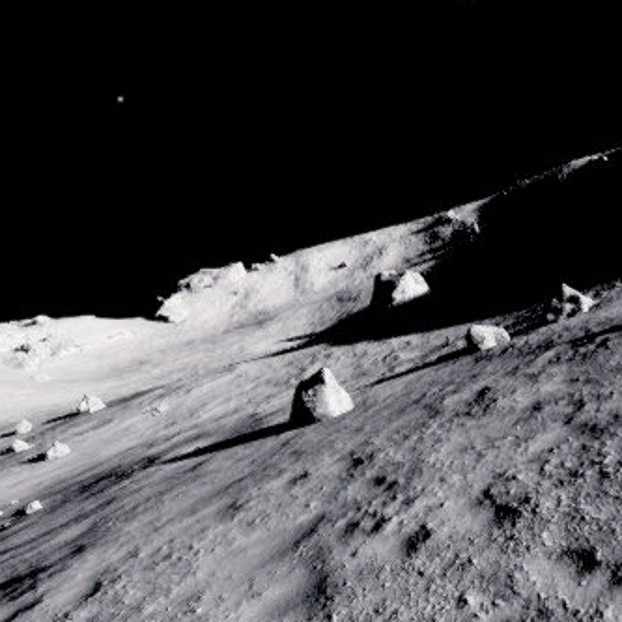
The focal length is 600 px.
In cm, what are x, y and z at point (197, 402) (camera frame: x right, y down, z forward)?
(-596, 517, 3495)

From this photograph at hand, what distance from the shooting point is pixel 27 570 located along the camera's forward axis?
11129 millimetres

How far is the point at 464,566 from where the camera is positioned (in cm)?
557

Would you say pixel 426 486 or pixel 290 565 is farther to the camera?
pixel 426 486

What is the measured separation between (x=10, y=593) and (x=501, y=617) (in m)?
8.29

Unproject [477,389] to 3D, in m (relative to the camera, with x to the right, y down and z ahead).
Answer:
(3.53, 1.66, 12.06)

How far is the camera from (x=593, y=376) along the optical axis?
991 centimetres

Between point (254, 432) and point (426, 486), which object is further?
point (254, 432)

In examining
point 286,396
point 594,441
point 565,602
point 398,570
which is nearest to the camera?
point 565,602

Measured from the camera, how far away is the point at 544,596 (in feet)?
15.3

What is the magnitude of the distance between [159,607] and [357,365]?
24141 millimetres

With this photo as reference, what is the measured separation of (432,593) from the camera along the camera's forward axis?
17.6ft

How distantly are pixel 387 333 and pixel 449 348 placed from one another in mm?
12979

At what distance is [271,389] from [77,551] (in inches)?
839

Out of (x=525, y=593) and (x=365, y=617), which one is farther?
(x=365, y=617)

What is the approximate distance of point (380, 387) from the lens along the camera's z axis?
18.7 meters

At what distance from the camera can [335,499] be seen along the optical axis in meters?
8.77

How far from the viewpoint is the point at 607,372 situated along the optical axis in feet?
32.0

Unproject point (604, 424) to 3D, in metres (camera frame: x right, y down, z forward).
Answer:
(3.98, 1.56, 7.53)

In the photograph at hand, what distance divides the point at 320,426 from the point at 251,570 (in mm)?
7325

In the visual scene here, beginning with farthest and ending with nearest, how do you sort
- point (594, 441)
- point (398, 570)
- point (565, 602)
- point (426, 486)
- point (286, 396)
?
point (286, 396) → point (426, 486) → point (594, 441) → point (398, 570) → point (565, 602)

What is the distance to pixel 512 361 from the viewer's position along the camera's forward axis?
13.8 meters

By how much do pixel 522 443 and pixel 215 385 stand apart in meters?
32.0
